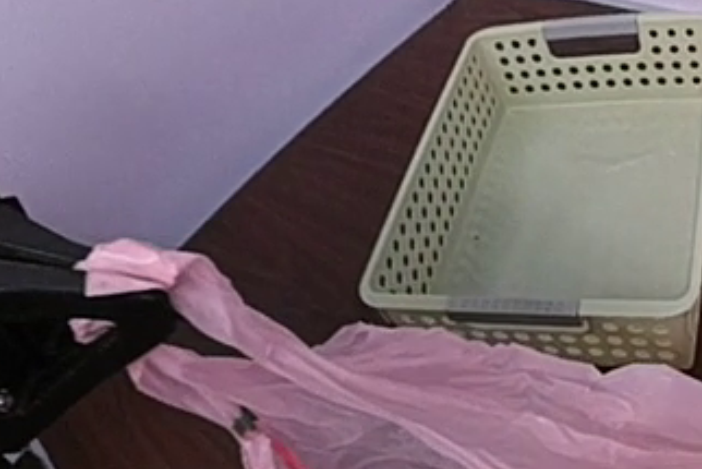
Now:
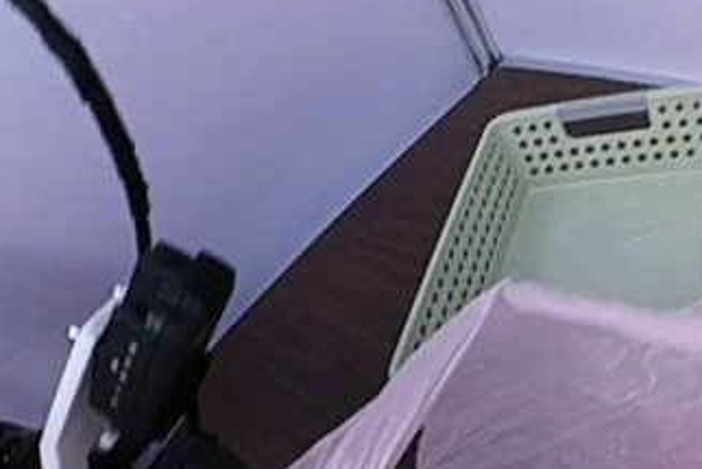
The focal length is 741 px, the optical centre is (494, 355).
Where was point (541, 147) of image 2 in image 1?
[523, 64]
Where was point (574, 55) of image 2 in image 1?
out of view
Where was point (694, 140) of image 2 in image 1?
[684, 68]
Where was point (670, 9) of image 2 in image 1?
out of view
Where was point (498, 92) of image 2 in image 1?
[477, 10]
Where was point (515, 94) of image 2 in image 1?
[496, 13]
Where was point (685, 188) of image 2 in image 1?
[673, 117]
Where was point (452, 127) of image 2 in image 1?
[428, 42]
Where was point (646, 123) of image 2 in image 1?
[636, 47]
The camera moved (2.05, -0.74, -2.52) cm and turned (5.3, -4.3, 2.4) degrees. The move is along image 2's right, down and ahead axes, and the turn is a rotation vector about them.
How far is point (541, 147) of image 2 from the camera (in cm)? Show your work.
Same point in image 1: (523, 64)
Lens distortion: too large to triangulate
Depth by eye ≈ 64.3 cm
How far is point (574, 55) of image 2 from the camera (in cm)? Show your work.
Same point in image 1: out of view, so can't triangulate
Depth by eye ≈ 81.7 cm
